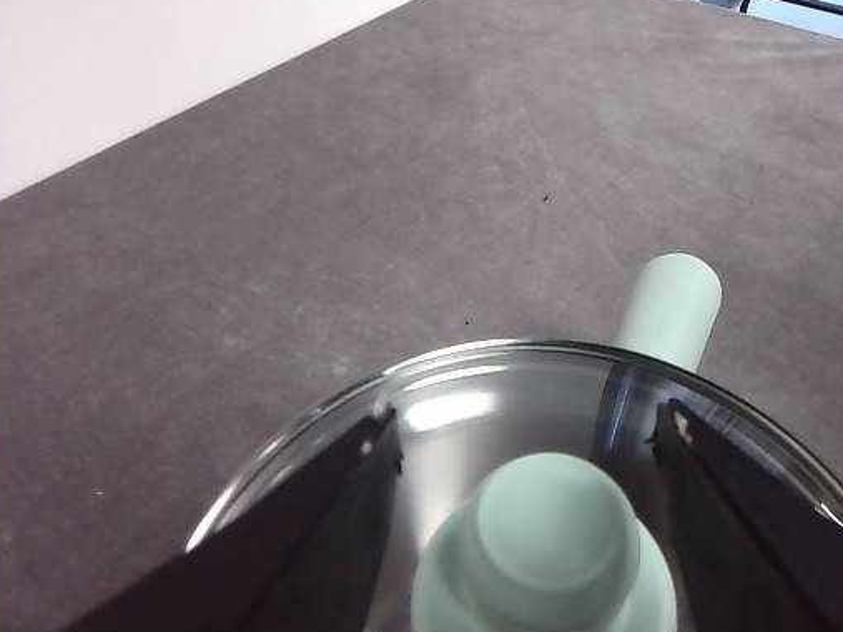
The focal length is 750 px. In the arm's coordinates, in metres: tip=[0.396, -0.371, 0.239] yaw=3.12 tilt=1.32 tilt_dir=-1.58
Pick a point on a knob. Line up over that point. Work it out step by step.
Knob: pixel (541, 553)
Where the gripper would land: (539, 493)
Gap right in the picture ~ 0.000 m
Gap up in the picture ~ -0.009 m
Picture right, in the arm's axes = (cos(yaw), sin(yaw)) = (cos(3.12), sin(3.12)) = (-1.000, 0.022)
Picture up, in the arm's axes = (-sin(yaw), cos(yaw)) = (-0.022, -1.000)
Move = gap right * picture right + gap up * picture up = 0.000 * (-1.000, 0.022) + (-0.009) * (-0.022, -1.000) = (0.000, 0.009) m
Target = tip + move = (0.396, -0.371) + (0.000, 0.009) = (0.396, -0.362) m
Length of the move = sqrt(0.000**2 + 0.009**2) = 0.009 m
Lined up before moving (within 0.02 m)? 0.009 < 0.02, so yes
